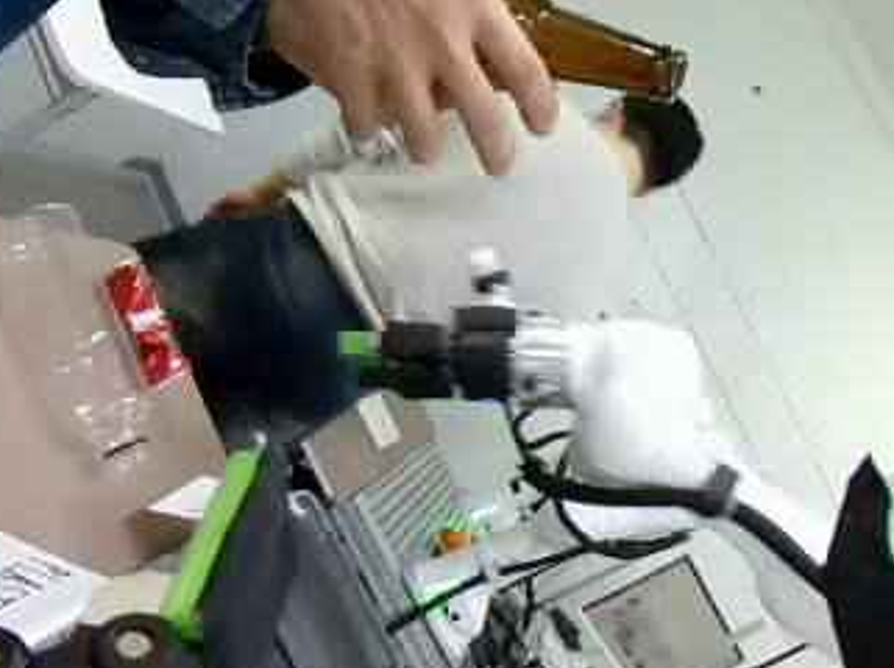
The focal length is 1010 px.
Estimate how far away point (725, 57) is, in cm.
374.0
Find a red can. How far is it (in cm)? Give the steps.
Location: (140, 327)
Endpoints: (119, 265), (169, 383)
Size in pixels = √((169 − 119)² + (383 − 265)²) = 128 px
Real size ≈ 13.4 cm
Distance from the camera = focal length × real size / size in pixels = 1010 × 13.4 / 128 = 105.7 cm
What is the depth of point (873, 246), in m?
3.59
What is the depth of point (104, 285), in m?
1.01
